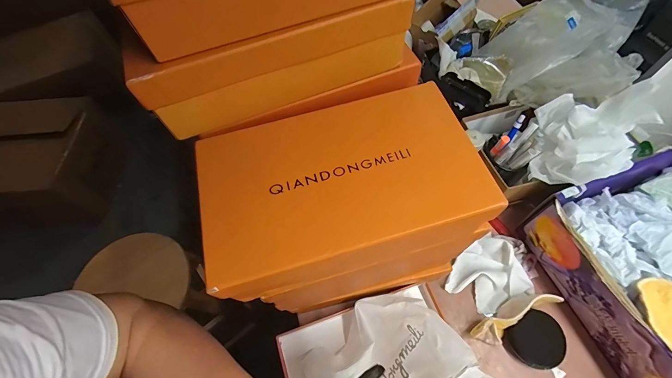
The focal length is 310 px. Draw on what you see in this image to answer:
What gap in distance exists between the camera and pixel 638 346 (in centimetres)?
45.1

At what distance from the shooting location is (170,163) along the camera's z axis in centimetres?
156.6

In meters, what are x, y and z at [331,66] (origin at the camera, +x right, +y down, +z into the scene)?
(-0.005, -0.140, 0.351)

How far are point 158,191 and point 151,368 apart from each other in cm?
152.0

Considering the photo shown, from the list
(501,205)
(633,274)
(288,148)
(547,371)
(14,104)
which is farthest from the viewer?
(14,104)

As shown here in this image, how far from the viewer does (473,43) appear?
71.8 cm

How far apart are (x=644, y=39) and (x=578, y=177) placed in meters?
0.55

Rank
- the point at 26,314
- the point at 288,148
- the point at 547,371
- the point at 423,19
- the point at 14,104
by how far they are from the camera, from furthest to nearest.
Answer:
the point at 14,104
the point at 423,19
the point at 547,371
the point at 288,148
the point at 26,314

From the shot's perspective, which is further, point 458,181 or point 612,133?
point 612,133

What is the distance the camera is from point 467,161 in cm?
31.1

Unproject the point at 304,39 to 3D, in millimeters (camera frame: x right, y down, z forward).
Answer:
(-31, -150, 308)

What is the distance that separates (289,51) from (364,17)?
0.09m

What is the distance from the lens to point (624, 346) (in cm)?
47.6

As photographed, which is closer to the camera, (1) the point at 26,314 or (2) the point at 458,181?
(1) the point at 26,314

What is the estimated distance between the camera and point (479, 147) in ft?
1.77

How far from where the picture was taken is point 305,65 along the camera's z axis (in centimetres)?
33.4

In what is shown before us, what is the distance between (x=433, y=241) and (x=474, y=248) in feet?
1.12

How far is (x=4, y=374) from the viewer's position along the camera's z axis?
18.9 centimetres

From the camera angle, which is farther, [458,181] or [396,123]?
[396,123]

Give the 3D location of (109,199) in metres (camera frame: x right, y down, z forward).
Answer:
(-1.179, 0.054, 1.600)

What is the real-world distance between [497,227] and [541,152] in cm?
17.4

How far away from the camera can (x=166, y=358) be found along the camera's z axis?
28.5cm

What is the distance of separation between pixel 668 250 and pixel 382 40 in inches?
20.98
